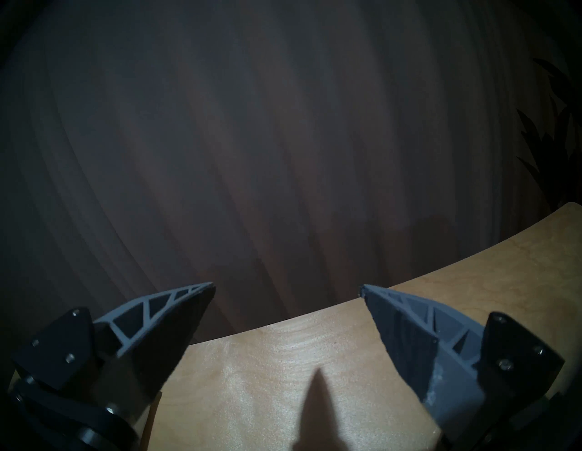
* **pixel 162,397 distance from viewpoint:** 207 mm
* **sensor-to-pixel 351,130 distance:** 631 mm
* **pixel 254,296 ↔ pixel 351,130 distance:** 710 mm
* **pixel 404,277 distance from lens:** 895 mm
